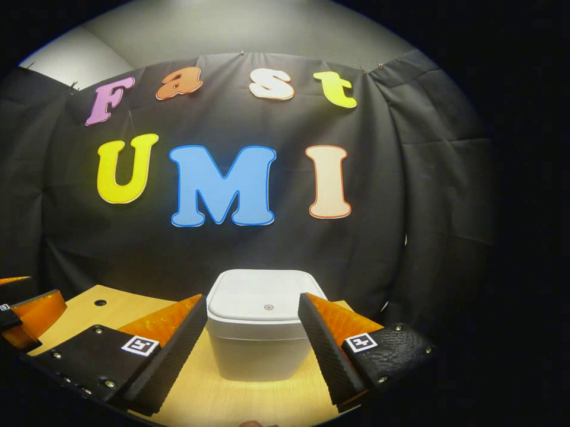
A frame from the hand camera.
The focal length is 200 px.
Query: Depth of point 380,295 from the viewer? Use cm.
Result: 71.5 centimeters from the camera.
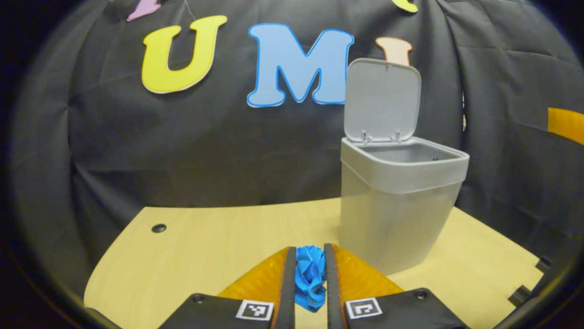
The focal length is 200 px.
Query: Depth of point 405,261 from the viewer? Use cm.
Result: 37.4 centimeters from the camera.
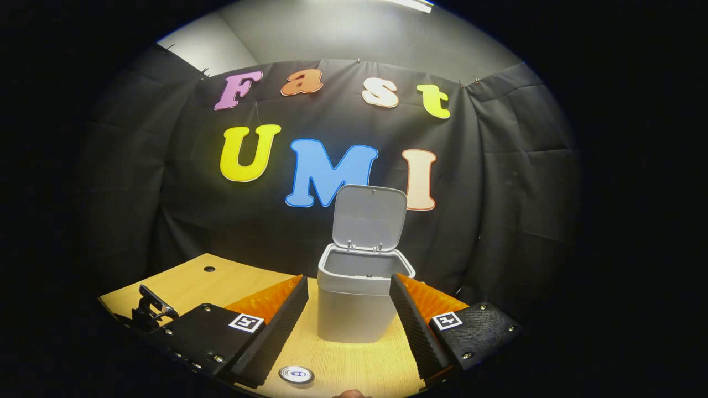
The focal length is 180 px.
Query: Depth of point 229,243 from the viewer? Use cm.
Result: 65.4 centimeters from the camera.
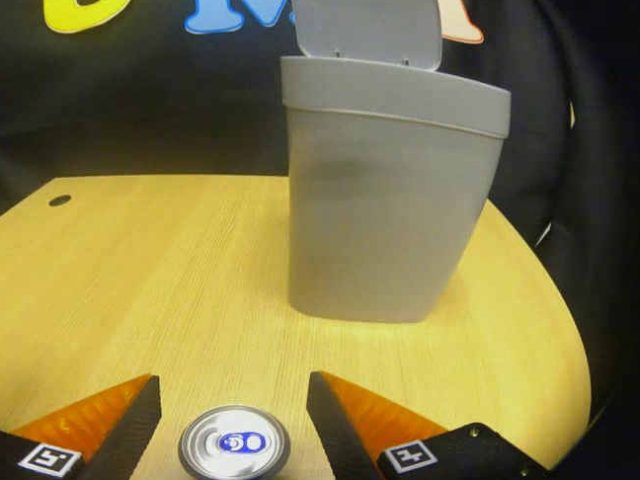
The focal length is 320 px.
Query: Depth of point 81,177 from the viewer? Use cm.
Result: 60.0 centimeters from the camera.
